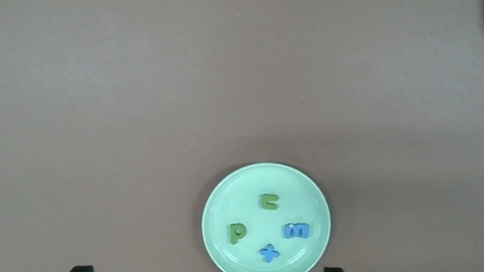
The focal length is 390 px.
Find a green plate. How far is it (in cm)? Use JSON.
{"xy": [214, 244], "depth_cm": 61.5}
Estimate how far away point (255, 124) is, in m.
0.611
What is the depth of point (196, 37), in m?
0.593
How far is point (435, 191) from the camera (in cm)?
63.1
